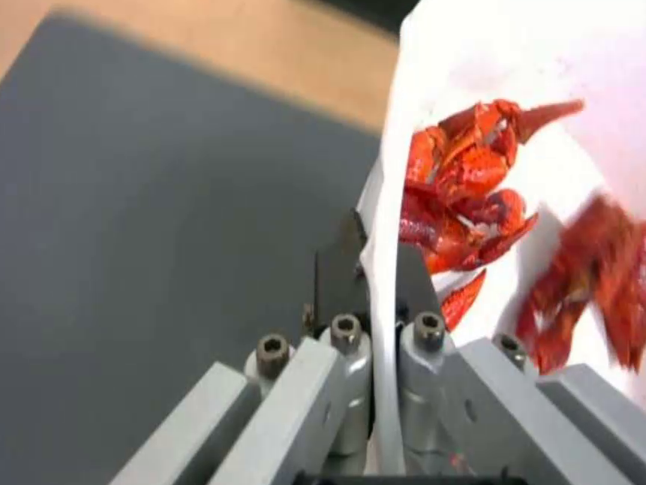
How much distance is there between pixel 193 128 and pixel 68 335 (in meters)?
0.150

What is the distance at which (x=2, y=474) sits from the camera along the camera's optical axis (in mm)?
194

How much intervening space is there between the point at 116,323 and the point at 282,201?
0.139 metres

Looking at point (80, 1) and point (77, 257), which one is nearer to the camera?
point (77, 257)

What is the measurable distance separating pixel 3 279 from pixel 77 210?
52 mm

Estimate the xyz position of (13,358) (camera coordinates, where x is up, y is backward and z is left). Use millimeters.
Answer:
(-51, -214, 182)

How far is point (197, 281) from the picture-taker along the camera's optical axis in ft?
0.856

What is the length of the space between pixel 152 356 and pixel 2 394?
0.078m

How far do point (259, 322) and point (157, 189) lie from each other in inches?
4.34

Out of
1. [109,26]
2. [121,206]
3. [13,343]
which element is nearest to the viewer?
[13,343]

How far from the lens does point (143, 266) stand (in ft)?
0.834

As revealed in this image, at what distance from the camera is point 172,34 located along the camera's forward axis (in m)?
0.343

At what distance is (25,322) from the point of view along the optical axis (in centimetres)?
22.2

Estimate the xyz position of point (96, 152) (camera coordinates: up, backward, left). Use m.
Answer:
(0.051, -0.275, 0.171)

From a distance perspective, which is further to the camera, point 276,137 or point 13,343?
point 276,137

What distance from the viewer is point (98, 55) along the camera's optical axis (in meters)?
0.308

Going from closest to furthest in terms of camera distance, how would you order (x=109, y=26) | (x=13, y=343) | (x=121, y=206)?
(x=13, y=343) → (x=121, y=206) → (x=109, y=26)

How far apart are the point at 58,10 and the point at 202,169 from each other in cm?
16.9

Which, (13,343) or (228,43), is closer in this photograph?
(13,343)

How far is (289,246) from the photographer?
0.959 feet

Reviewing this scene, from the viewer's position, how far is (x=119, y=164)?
0.909ft

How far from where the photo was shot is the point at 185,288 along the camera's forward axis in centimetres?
25.7

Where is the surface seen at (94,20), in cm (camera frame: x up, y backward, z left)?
(14.7, -32.0, 20.2)
